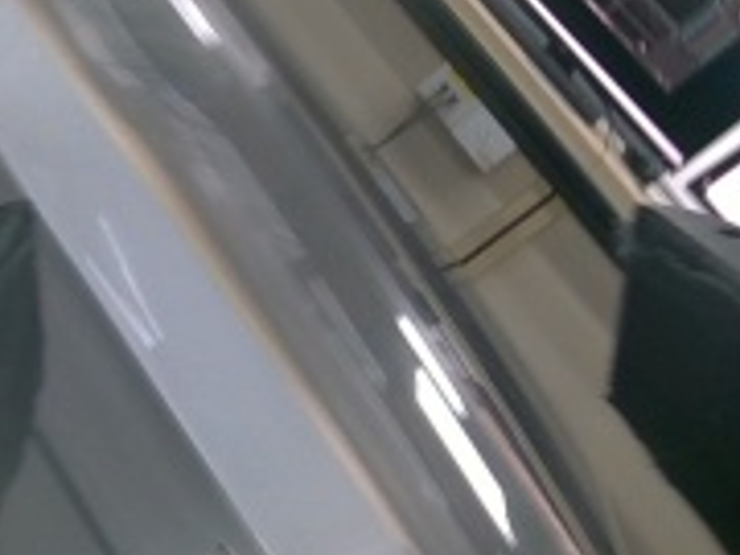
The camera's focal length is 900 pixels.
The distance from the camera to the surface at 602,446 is 148 cm.
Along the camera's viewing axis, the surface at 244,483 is 31 cm out.
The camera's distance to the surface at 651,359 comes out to 9 cm.
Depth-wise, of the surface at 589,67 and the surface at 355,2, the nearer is the surface at 355,2.
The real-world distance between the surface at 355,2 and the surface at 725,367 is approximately 140 cm.
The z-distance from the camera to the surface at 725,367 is 8 cm.
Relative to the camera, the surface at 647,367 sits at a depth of 9 cm.
